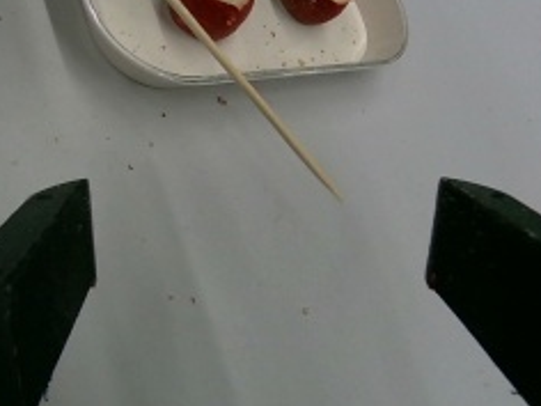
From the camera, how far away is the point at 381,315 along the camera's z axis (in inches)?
7.76

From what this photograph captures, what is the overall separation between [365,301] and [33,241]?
14.6 cm

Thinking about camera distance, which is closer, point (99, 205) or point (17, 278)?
point (17, 278)

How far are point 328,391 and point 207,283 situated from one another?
0.057m

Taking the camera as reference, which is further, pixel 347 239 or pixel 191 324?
pixel 347 239

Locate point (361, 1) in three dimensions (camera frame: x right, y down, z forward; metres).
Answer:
(0.042, -0.096, 0.236)

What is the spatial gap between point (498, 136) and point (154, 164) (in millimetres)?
206

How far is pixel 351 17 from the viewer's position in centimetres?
23.3

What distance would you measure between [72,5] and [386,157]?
142 millimetres

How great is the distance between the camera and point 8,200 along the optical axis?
0.419 ft

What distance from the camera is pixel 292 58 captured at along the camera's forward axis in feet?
0.663

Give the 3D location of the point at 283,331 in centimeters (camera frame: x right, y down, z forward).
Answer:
(0.4, 4.2, 16.9)

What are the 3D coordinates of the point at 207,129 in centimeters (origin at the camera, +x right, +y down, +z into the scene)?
(-2.2, -2.6, 17.2)

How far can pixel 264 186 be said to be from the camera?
0.593 ft

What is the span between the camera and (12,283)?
0.200 ft

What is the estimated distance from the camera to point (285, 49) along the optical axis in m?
0.201

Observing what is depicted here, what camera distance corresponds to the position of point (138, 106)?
15.9 cm

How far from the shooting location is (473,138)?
0.269 metres

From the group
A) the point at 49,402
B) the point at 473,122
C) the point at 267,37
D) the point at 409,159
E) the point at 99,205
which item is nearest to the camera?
the point at 49,402

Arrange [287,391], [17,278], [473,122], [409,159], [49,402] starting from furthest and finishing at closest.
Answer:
[473,122], [409,159], [287,391], [49,402], [17,278]

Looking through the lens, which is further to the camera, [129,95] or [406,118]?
[406,118]

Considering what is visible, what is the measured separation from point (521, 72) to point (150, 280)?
27.9 cm

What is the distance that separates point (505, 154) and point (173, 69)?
198 mm
